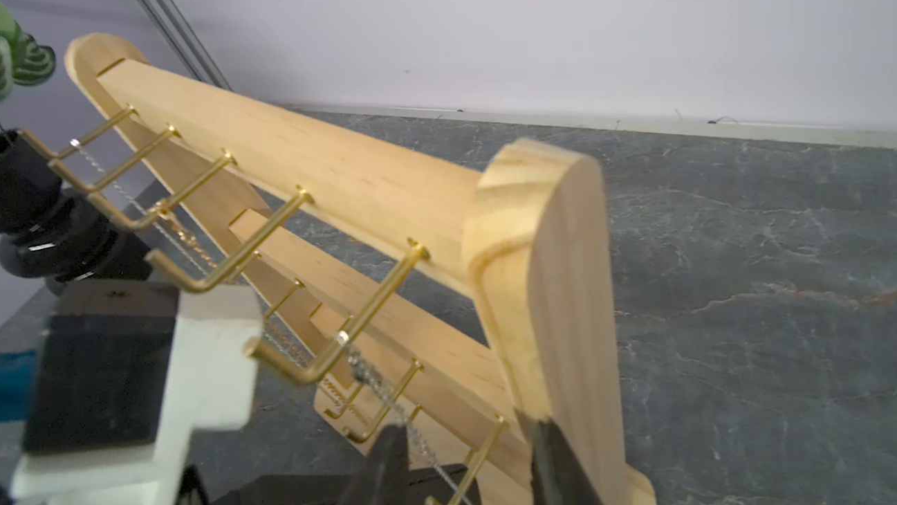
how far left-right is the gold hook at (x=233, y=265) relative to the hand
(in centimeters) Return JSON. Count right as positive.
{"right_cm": -5.5}
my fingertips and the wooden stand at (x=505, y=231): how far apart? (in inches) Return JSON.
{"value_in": 2.1}
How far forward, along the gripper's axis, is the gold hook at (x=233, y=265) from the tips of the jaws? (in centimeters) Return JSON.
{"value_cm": 2.6}
